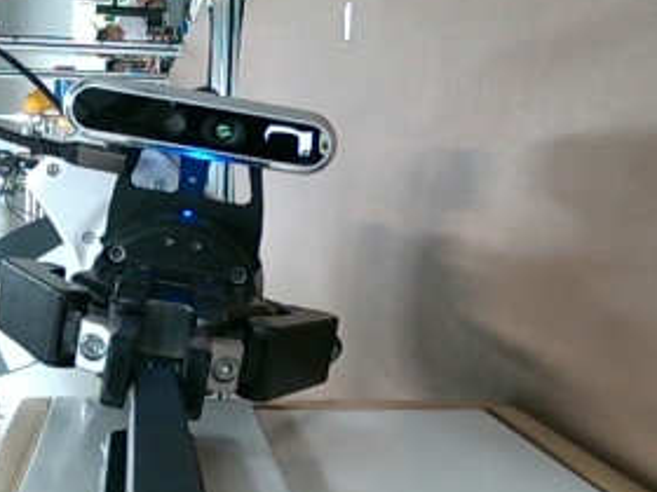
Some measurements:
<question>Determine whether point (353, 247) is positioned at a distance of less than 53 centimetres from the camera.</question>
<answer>No</answer>
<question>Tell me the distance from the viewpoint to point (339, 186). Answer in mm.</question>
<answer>720</answer>
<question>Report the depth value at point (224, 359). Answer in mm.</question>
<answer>309</answer>
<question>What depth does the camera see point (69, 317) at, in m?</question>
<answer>0.301</answer>
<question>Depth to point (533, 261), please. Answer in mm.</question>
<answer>380</answer>
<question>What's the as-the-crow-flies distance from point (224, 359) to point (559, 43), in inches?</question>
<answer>7.1</answer>
